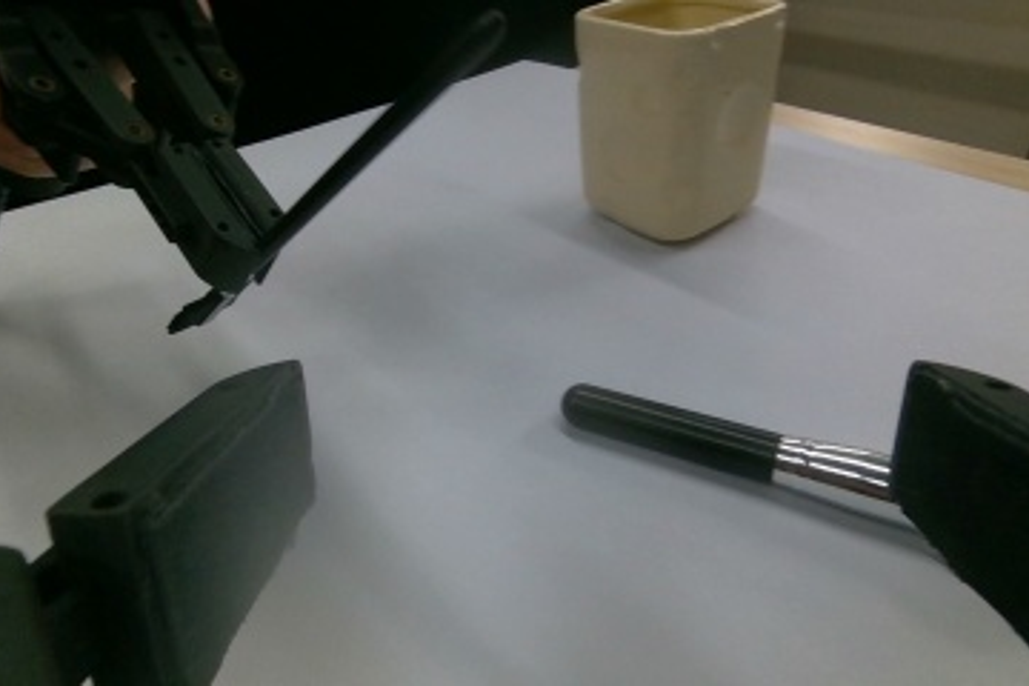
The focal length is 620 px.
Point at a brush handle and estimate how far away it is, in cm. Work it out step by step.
Location: (670, 430)
Edge pixels: (722, 469), (733, 422)
Size in the image = sqrt((733 - 722)^2 + (469 - 422)^2) = 48 px
Real size ≈ 1.6 cm
Distance = focal length * real size / size in the image = 620 * 1.6 / 48 = 20.7 cm
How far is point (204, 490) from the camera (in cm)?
6.4
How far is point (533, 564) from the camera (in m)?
0.20
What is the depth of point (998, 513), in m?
0.07
